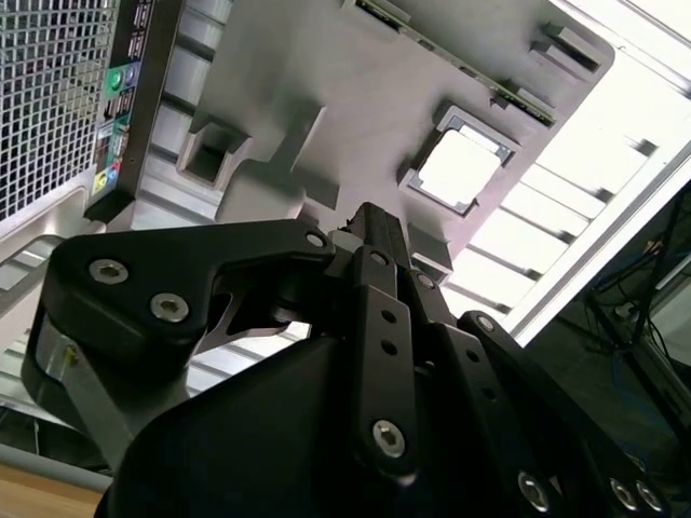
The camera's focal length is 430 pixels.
From where the picture was taken, pixel [276, 307] is about 11.1 centimetres away.
Seen from the camera, the grey holder tray located at [324, 76] lies at a depth of 27.1 centimetres.
From the lens, the cpu located at [460, 166] is about 28.1 centimetres away.
From the camera's viewpoint, the farther of pixel [34, 298] and pixel [531, 59] is pixel [531, 59].
The camera is separated from pixel [398, 149] by 29.3 centimetres.
Relative to the camera, pixel [114, 103] sits at a depth of 25.2 centimetres.
Seen from the camera, pixel [404, 21] lies at a depth of 23.6 centimetres.
